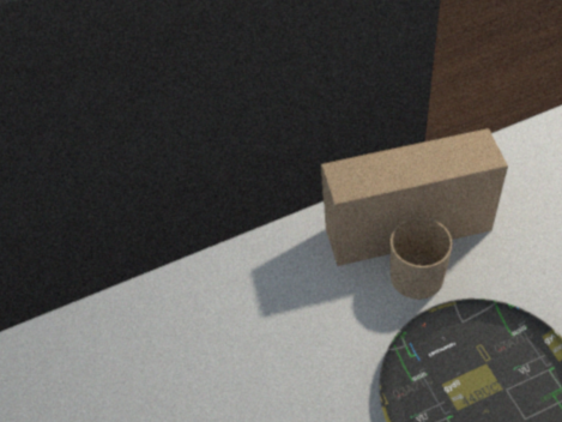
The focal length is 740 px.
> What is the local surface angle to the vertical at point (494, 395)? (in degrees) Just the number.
90
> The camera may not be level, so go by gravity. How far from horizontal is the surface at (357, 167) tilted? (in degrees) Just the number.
0
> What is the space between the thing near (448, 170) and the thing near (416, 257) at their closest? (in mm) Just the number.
4
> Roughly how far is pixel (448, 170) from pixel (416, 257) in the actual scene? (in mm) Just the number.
126
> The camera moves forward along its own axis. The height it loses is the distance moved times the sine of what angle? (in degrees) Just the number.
52
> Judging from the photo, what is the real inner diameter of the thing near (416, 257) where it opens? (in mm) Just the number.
63
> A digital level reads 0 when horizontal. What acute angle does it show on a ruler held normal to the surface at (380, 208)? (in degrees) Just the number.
0
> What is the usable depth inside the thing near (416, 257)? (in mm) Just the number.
68
